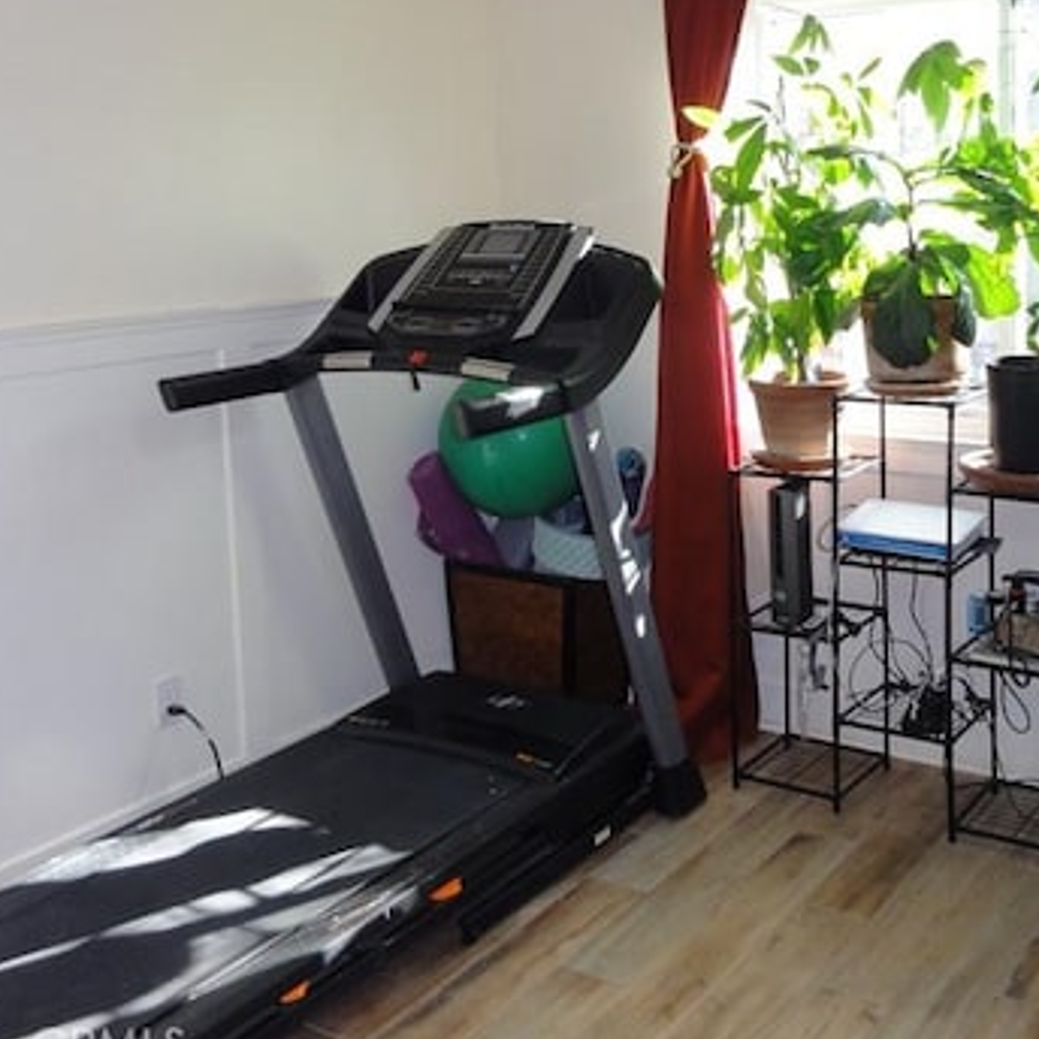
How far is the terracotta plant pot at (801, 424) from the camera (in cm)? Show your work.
Edges: (749, 389), (842, 389)
Real size ≈ 23.5 cm
Size in pixels = 842 − 749 = 93 px
Focal length ≈ 1360 px
Depth = focal length × real size / size in pixels = 1360 × 23.5 / 93 = 343.7 cm
